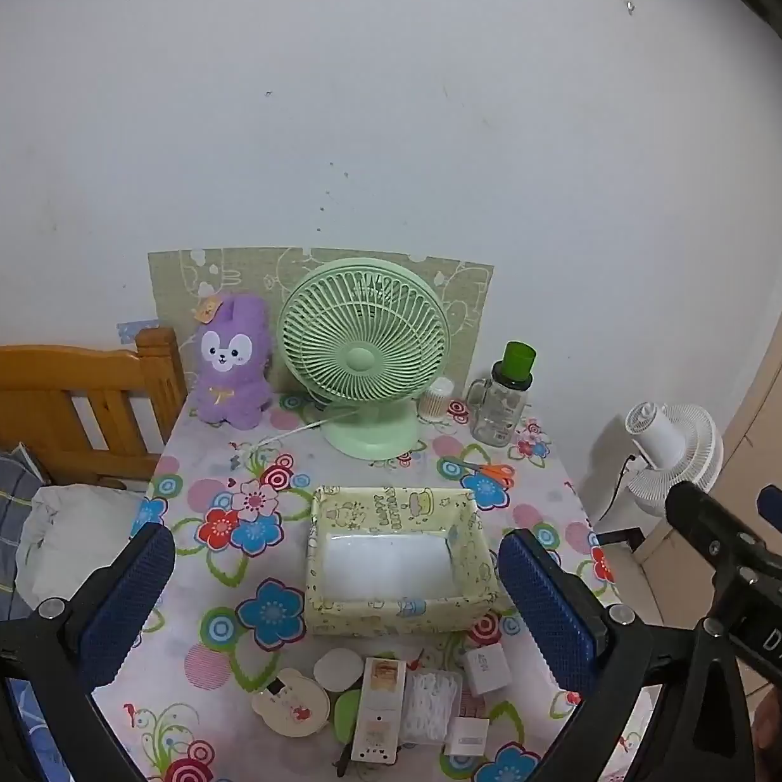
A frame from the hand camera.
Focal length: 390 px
Which would more easily pass through a narrow gap, the small white box at (486, 664) or the green desk fan at (363, 333)?
a. the green desk fan
b. the small white box
b
To correct an aim that landed on the green desk fan at (363, 333) when the purple plush at (233, 344) was the target, which way in the image should it move, right or left?
a. right
b. left
b
Is it false that the small white box at (486, 664) is smaller than the purple plush at (233, 344) in real life?
a. no
b. yes
a
Viewed from the camera, which direction does the purple plush at (233, 344) move if it trades places with the green desk fan at (363, 333): left or right?
a. right
b. left
a
